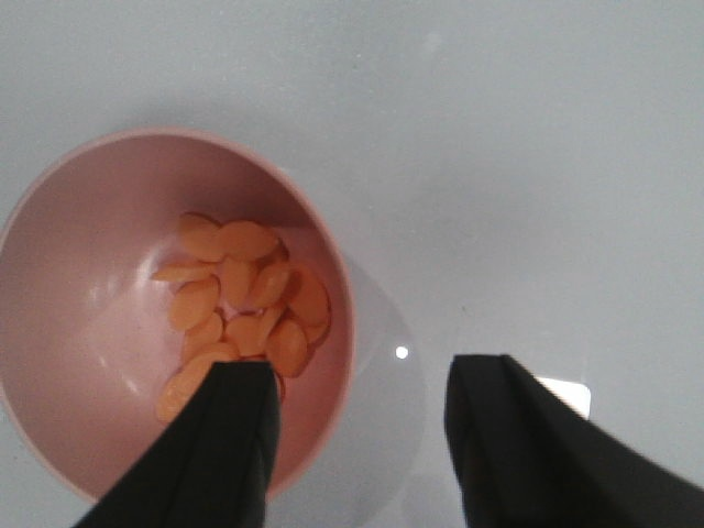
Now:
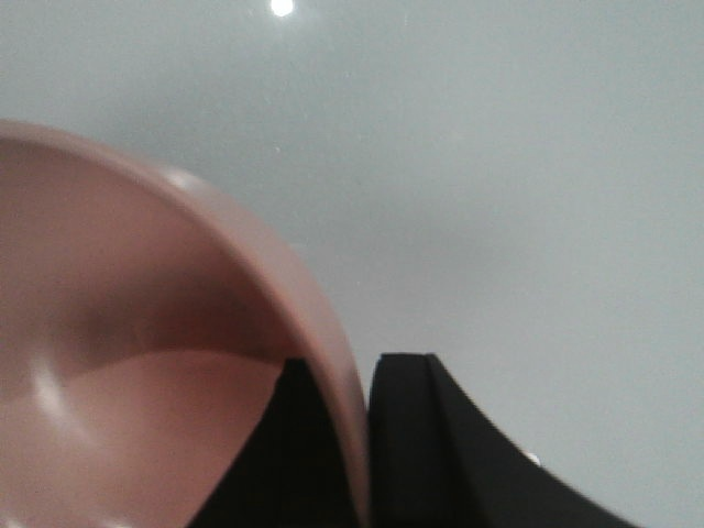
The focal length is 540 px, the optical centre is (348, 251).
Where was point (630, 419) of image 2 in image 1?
[654, 281]
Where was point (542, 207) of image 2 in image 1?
[547, 63]
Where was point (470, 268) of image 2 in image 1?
[471, 140]
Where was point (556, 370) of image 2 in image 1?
[570, 237]
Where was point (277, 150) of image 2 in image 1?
[256, 36]
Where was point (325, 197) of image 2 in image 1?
[311, 82]
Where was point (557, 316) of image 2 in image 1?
[569, 180]
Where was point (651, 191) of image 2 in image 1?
[668, 31]
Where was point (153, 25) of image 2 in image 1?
out of view
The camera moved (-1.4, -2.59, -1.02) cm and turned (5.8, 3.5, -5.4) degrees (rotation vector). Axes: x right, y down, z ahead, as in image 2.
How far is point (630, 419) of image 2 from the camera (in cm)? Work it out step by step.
Match in image 1: (654, 281)
Lens distortion: small
With the camera's turn undone = (654, 281) rotated by (-5.8, -3.5, 5.4) degrees = (609, 361)
Disparity in y = 361 − 419 = -58 px
Pixels from centre = 361 − 251 = 110 px
Depth = (focal length × move down − pixels from centre × move ahead) / disparity = (540 × (-2.59) − 110 × (-1.02)) / (-58) = (-1398.6 − (-112.2)) / (-58) = -1286.4 / (-58) = 22.2 cm
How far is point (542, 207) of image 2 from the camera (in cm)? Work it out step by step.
Match in image 1: (547, 63)
Lens distortion: small
With the camera's turn undone = (547, 63) rotated by (-5.8, -3.5, 5.4) degrees = (519, 142)
Disparity in y = 142 − 207 = -65 px
Pixels from centre = 142 − 251 = -109 px
Depth = (focal length × move down − pixels from centre × move ahead) / disparity = (540 × (-2.59) − (-109) × (-1.02)) / (-65) = (-1398.6 − 111.18) / (-65) = -1509.78 / (-65) = 23.2 cm
